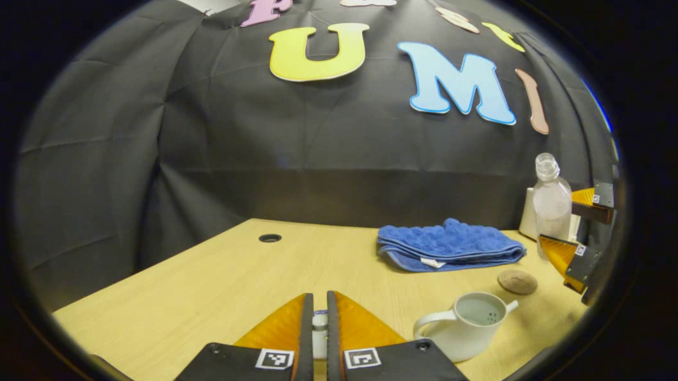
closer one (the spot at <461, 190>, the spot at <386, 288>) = The spot at <386, 288>
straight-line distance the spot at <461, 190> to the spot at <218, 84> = 0.85 m
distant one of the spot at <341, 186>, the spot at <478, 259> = The spot at <341, 186>
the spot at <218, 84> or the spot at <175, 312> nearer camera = The spot at <175, 312>
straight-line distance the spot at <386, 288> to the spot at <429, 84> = 0.60 m
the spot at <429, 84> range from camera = 0.49 m
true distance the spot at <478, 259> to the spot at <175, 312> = 0.52 m
